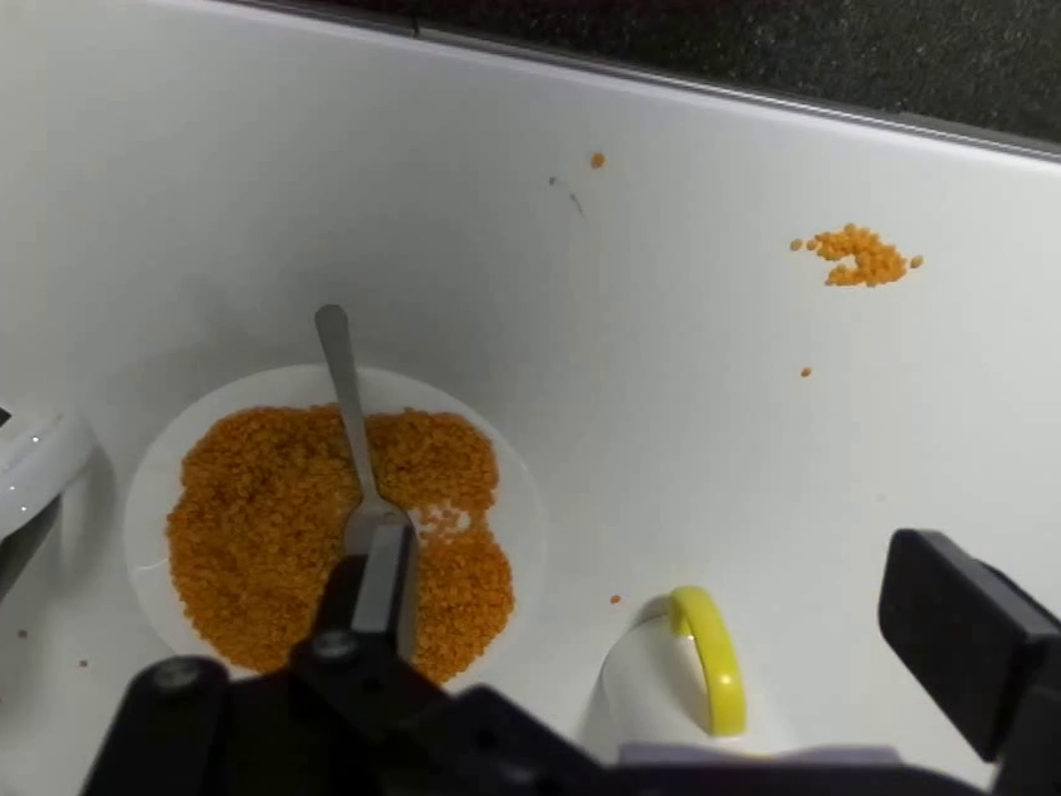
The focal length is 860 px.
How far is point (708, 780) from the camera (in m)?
0.08
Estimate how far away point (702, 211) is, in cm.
34.5
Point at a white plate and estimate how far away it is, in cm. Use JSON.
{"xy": [296, 385], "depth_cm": 36.5}
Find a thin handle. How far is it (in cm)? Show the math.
Location: (329, 316)
Opposite edges: (327, 306), (375, 496)
Apparent span = √((375 − 327)² + (496 − 306)²) = 196 px
Physical span ≈ 8.6 cm
Depth = focal length × physical span / apparent span = 860 × 8.6 / 196 = 37.7 cm
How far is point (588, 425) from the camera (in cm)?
38.6
